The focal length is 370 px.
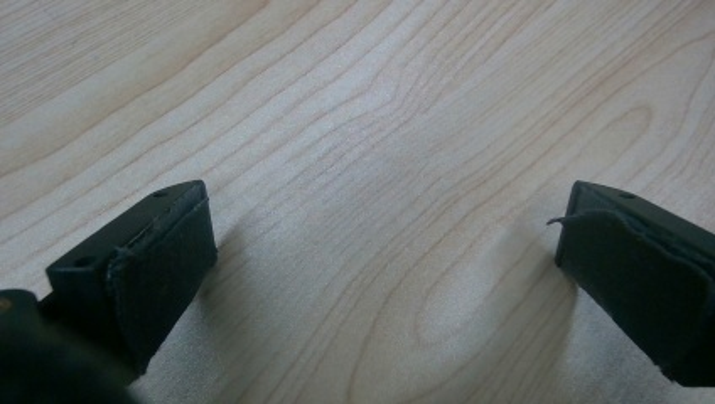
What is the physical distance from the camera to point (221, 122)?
11.4 cm

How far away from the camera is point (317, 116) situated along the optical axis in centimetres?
11.5

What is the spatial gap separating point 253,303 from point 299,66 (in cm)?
7.8

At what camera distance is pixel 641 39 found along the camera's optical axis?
12.9 cm

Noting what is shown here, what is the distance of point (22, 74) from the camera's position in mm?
120

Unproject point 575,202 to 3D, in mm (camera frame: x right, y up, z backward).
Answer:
(50, 0, -84)

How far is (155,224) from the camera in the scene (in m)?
0.07

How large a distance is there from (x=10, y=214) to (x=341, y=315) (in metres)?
0.10

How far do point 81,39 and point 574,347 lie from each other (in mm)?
180

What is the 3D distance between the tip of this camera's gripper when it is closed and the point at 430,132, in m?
0.03

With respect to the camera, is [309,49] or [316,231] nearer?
[316,231]

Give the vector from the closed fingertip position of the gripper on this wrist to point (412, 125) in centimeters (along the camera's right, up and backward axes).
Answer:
(0.7, 2.6, -0.3)

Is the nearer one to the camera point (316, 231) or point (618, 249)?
point (618, 249)

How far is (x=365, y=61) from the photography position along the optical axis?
12.4cm

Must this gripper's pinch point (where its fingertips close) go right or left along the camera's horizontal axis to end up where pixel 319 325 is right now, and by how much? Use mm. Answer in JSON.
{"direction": "left", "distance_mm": 20}

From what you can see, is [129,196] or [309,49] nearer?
[129,196]

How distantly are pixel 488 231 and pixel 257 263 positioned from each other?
6.4 cm

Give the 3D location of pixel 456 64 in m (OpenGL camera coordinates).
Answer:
(0.033, 0.047, -0.123)

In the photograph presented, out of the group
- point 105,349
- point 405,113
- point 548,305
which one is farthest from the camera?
point 405,113

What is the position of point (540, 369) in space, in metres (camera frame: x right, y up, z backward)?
(0.045, -0.041, -0.090)

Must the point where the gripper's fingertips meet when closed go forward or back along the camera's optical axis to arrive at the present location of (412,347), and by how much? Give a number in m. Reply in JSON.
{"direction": "back", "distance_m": 0.020}

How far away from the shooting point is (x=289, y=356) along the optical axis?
0.295 ft

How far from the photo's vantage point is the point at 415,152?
0.11 metres

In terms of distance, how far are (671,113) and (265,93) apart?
0.13 meters

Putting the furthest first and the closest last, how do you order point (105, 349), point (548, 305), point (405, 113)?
point (405, 113)
point (548, 305)
point (105, 349)

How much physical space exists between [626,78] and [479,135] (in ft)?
0.19

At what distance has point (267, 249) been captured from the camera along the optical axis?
10.0 cm
